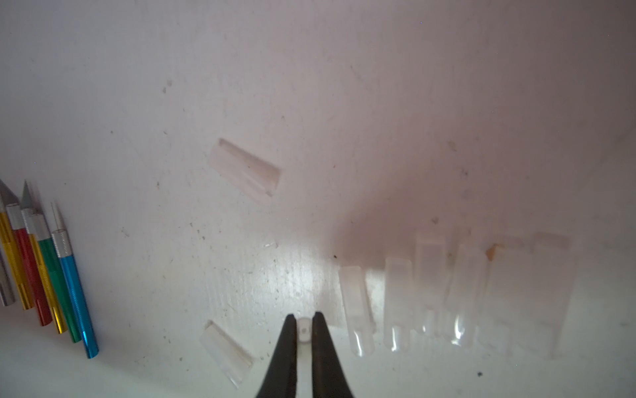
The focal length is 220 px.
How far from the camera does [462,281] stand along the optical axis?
104mm

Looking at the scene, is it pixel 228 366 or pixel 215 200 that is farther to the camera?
pixel 228 366

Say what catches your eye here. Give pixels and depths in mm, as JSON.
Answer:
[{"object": "bared knives", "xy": [51, 275], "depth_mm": 198}, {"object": "whitish cap", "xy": [304, 332], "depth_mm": 80}]

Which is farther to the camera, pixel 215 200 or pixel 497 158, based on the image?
pixel 215 200

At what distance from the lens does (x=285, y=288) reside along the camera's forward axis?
0.439 ft

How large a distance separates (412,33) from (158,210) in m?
0.171

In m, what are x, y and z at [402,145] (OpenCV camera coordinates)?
(0.043, -0.022, 0.100)

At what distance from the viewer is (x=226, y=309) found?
0.498 ft

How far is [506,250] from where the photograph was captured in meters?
0.096

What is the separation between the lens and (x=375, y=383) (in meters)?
0.129

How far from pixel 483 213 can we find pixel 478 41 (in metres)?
0.064

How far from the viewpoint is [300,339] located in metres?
0.077

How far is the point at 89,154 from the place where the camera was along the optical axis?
0.161 meters

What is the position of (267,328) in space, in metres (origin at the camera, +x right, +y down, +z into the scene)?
(-0.026, 0.079, 0.144)

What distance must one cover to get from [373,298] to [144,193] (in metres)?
0.159

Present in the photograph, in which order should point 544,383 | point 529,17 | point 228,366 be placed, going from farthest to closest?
point 228,366 > point 544,383 > point 529,17

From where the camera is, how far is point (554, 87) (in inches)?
3.20

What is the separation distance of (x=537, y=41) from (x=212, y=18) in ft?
0.460
